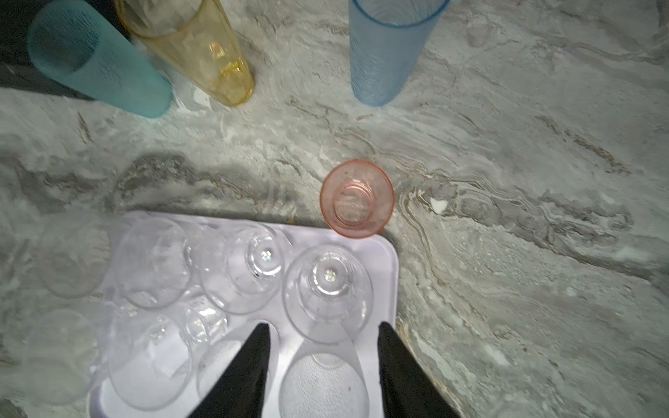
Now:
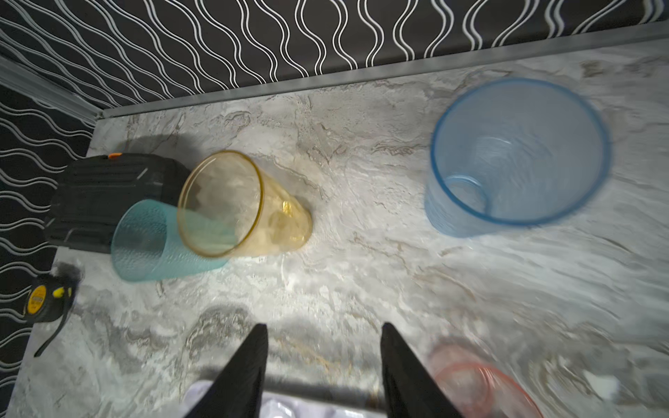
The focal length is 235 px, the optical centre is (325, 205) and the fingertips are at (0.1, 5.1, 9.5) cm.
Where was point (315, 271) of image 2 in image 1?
[252, 126]
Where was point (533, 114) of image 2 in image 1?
out of view
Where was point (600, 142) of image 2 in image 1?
out of view
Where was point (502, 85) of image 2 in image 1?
out of view
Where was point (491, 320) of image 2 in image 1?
[383, 167]
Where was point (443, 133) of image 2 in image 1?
out of view
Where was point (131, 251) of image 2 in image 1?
[54, 57]
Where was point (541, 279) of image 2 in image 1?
[420, 140]
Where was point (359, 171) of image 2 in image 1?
[302, 44]
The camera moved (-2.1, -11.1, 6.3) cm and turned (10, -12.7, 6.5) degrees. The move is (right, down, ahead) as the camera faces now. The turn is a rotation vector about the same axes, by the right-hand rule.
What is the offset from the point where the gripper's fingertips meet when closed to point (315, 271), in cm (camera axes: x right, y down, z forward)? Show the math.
Match in image 1: (252, 126)
Lens distortion: small, but non-square pixels can throw off triangulation
Estimated depth: about 29.1 cm
Right of the camera: about -1.2 cm
Down from the camera: about 7.7 cm
From the fingertips = (right, down, depth) - fingertips = (-1.2, 7.7, 29.1) - (0.1, 5.1, 9.5) = (-1.3, 2.6, 19.6) cm
Would the fingertips close on that exact spot? no
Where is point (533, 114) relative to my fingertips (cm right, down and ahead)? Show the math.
Match in image 1: out of view, so can't triangulate
Estimated depth: about 14.8 cm
Right of the camera: about 13.2 cm
Down from the camera: about -5.3 cm
From the fingertips = (right, down, depth) - fingertips = (13.2, -5.3, 14.8) - (0.1, 5.1, 9.5) = (13.1, -10.4, 5.3) cm
Would the fingertips close on that exact spot? no
